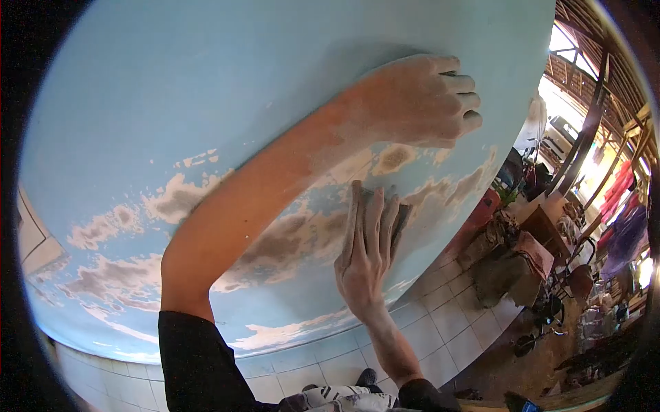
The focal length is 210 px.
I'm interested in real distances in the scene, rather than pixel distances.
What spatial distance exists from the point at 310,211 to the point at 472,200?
43.4 cm

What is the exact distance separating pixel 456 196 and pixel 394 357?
341 millimetres

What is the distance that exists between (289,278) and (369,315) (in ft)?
0.536

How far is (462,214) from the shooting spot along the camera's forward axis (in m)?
0.508

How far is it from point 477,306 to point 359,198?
1.769 m

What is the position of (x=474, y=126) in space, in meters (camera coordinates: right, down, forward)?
(0.119, -0.075, 0.151)

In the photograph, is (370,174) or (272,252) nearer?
(370,174)

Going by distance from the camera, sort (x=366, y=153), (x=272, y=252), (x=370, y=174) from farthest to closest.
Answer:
(x=272, y=252) → (x=370, y=174) → (x=366, y=153)

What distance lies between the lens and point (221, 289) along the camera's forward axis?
31.4cm

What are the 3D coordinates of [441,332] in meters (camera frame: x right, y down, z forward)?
(0.779, 0.949, 1.305)

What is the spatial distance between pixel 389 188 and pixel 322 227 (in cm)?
10.6

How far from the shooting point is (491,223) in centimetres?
148.0

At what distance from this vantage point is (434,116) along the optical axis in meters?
0.139

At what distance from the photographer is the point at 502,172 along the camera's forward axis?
4.933 feet

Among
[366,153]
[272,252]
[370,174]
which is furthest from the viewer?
[272,252]

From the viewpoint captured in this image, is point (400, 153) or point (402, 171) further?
point (402, 171)

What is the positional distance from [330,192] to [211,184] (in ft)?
0.431

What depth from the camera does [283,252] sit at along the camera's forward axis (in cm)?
29.7

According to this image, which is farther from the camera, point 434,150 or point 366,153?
point 434,150

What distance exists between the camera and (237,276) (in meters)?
0.297

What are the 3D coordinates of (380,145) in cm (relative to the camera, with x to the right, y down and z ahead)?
(4.2, -6.9, 21.6)

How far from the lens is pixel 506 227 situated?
147.3 cm

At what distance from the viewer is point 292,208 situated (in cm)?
23.8
